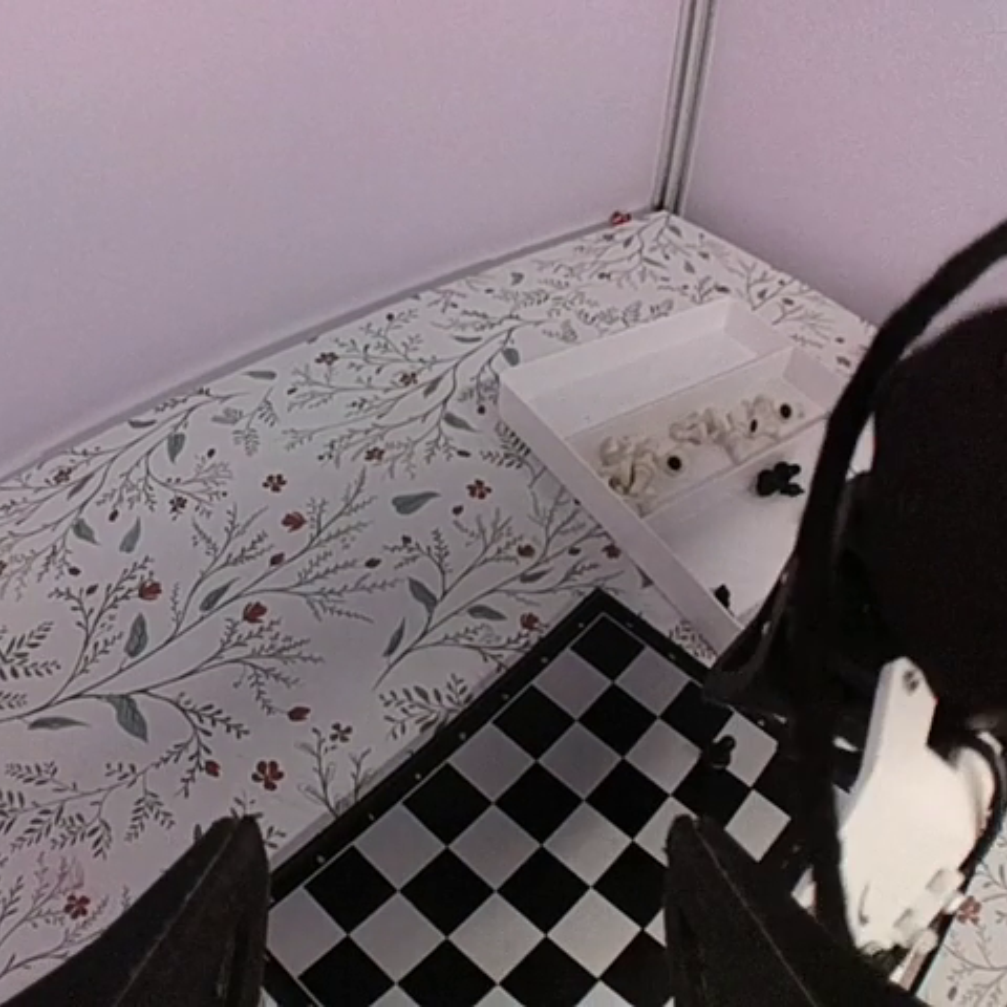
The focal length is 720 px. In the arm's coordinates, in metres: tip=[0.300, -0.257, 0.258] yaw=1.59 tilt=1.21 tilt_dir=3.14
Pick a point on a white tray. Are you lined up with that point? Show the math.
White tray: pixel (710, 533)
Going straight down, the gripper lands at: (445, 981)
Gap right in the image: about 0.175 m
Gap up in the image: about 0.273 m
Image right, in the arm's axes = (cos(yaw), sin(yaw)) = (cos(1.59), sin(1.59)) = (-0.019, 1.000)
Image up, in the arm's axes = (-sin(yaw), cos(yaw)) = (-1.000, -0.019)
Move = gap right * image right + gap up * image up = 0.175 * (-0.019, 1.000) + 0.273 * (-1.000, -0.019) = (-0.276, 0.170) m
New position = tip + move = (0.300, -0.257) + (-0.276, 0.170) = (0.024, -0.087) m
Distance to move = sqrt((-0.276)^2 + 0.170^2) = 0.324 m
Lined up (within 0.02 m)? 0.324 >= 0.02, so no
